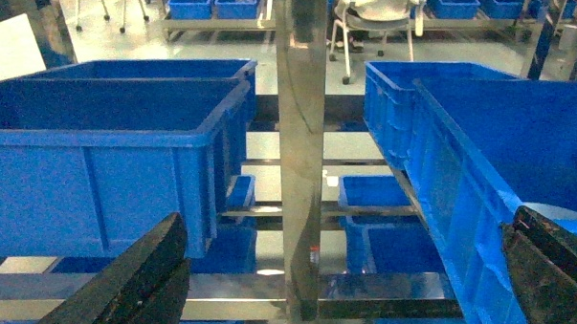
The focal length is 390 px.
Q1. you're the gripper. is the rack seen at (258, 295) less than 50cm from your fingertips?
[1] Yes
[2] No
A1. 1

